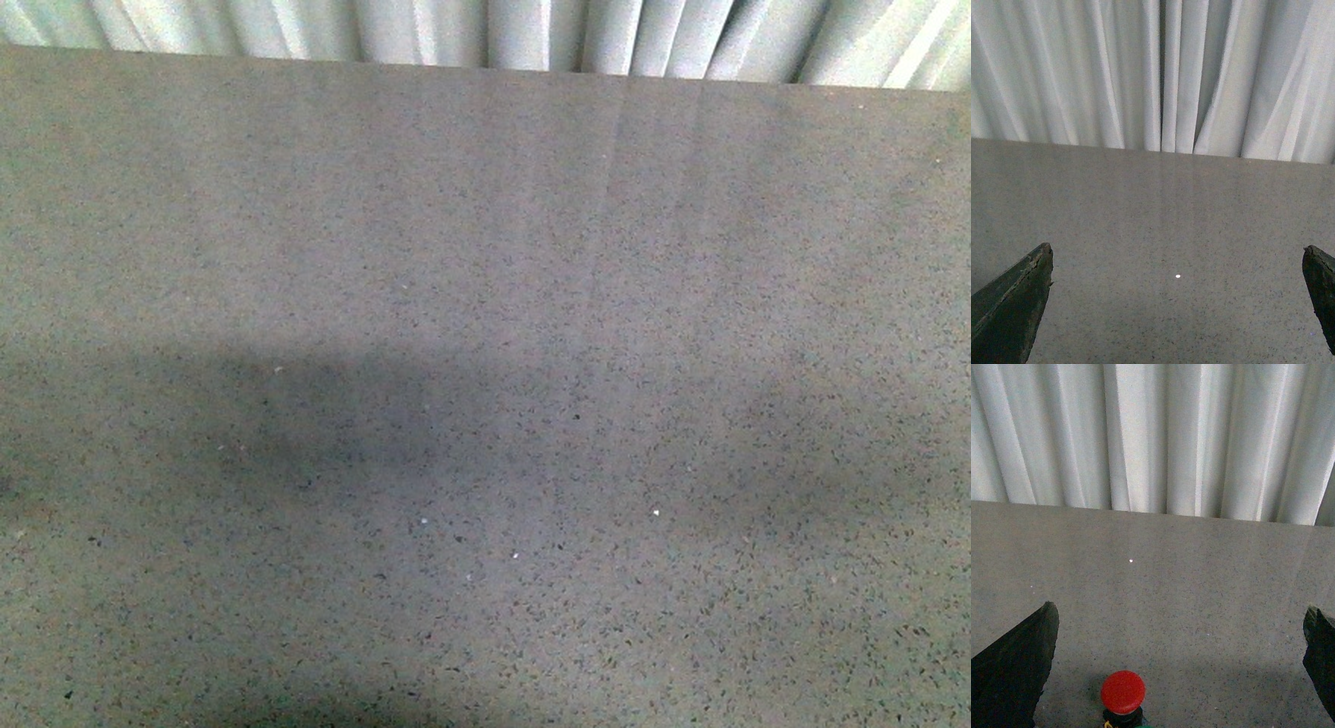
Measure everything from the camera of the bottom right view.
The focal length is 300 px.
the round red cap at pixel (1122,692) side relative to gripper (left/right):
left
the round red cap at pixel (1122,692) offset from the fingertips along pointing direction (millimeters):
83
